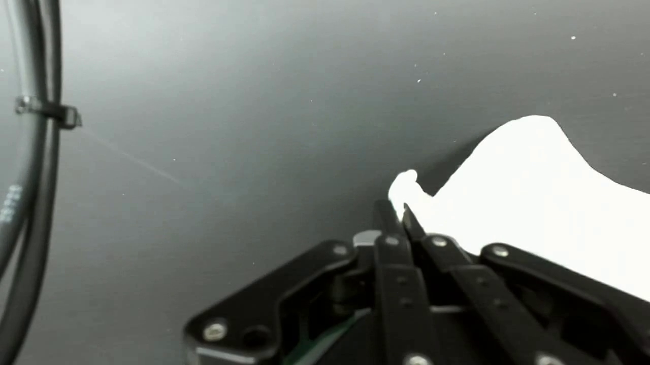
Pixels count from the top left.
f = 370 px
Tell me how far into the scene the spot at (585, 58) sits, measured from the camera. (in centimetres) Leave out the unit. 30.3
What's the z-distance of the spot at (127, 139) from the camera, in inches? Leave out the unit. 14.2
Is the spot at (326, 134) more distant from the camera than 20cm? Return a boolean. true
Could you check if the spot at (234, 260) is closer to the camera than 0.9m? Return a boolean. true
